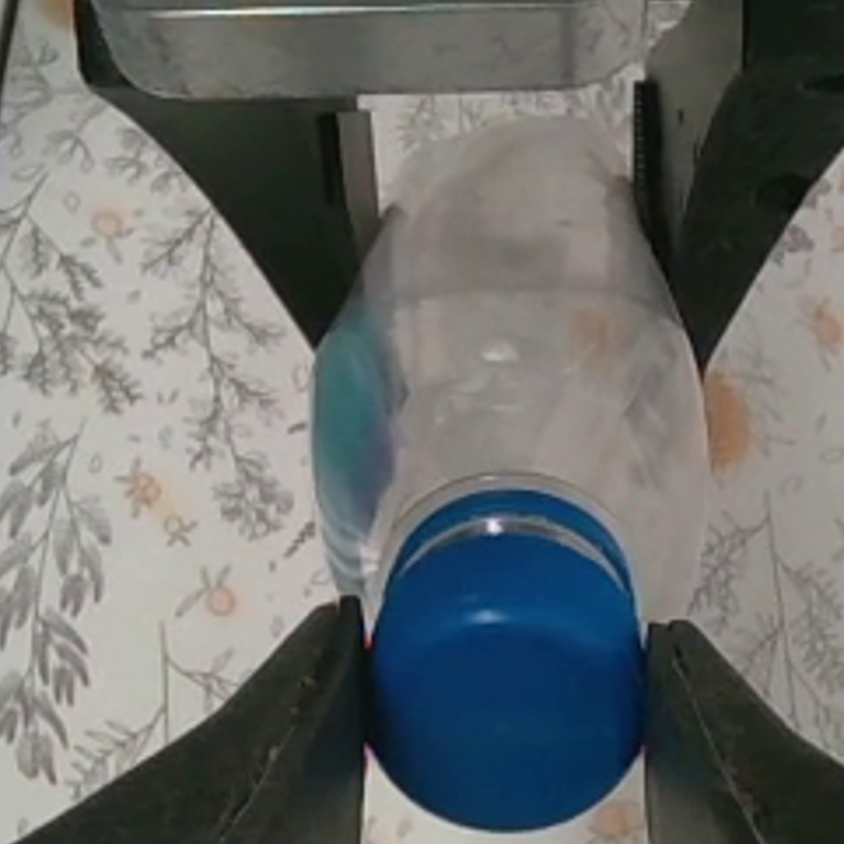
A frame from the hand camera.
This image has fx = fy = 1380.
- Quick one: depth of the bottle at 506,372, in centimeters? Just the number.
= 17.4
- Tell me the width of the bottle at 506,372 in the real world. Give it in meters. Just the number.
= 0.053
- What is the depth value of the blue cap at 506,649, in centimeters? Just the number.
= 13.5
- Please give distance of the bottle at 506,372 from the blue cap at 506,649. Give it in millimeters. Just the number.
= 50
